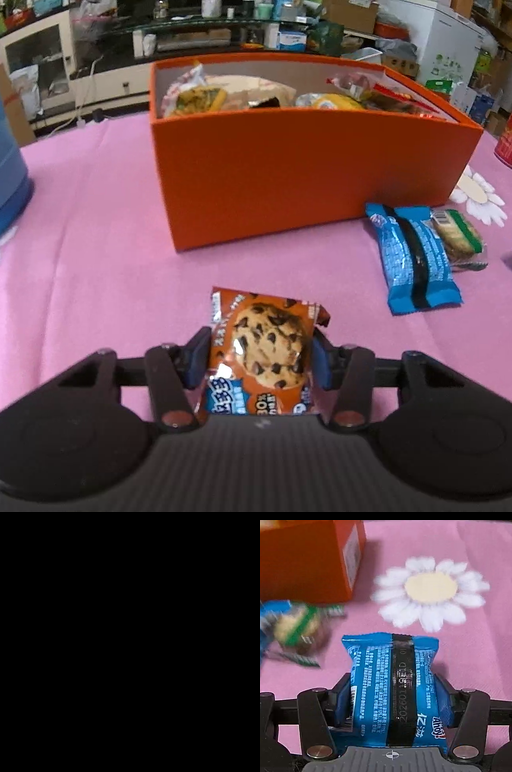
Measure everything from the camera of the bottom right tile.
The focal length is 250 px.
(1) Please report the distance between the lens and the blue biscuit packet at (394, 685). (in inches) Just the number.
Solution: 4.9
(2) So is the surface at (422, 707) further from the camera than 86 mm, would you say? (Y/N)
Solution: Y
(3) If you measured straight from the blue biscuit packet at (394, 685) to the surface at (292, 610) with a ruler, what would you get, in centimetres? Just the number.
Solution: 16.3
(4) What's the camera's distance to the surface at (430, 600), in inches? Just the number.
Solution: 10.3
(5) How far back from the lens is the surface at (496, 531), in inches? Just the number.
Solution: 14.8
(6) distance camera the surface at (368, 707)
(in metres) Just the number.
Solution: 0.117
